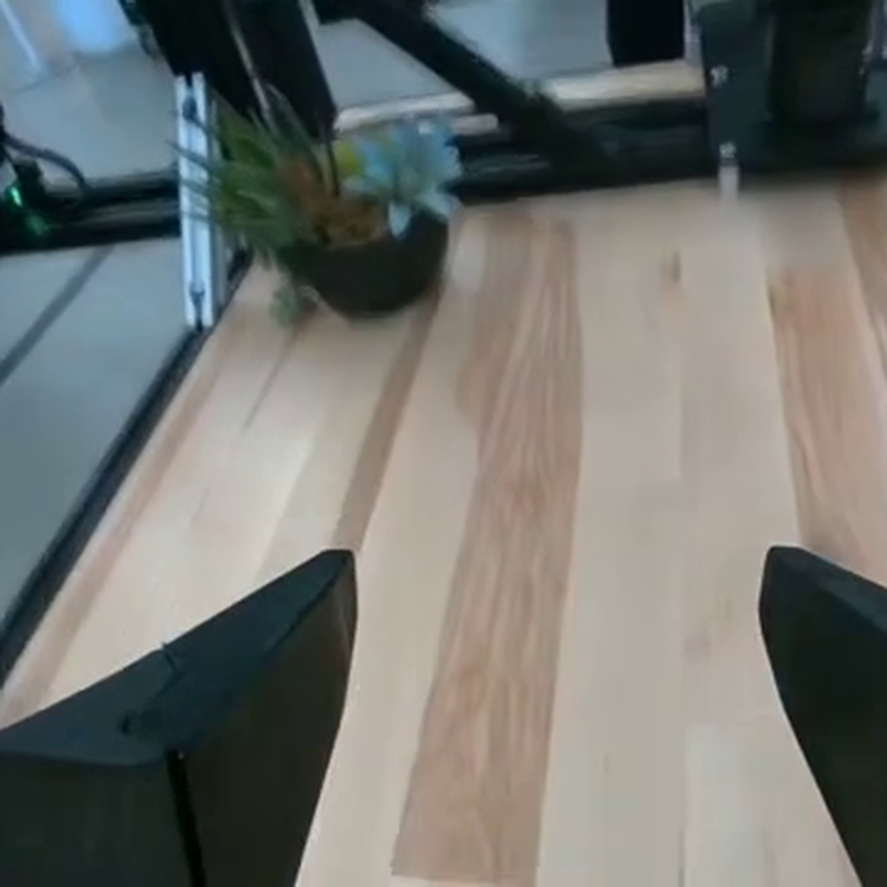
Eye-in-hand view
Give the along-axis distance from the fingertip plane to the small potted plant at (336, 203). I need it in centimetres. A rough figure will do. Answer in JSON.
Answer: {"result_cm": 32}
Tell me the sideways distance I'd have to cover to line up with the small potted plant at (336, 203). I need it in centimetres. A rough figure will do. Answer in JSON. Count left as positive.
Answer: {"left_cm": 9}
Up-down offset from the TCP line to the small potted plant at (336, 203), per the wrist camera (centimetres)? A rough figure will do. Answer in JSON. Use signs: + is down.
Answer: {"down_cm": -3}
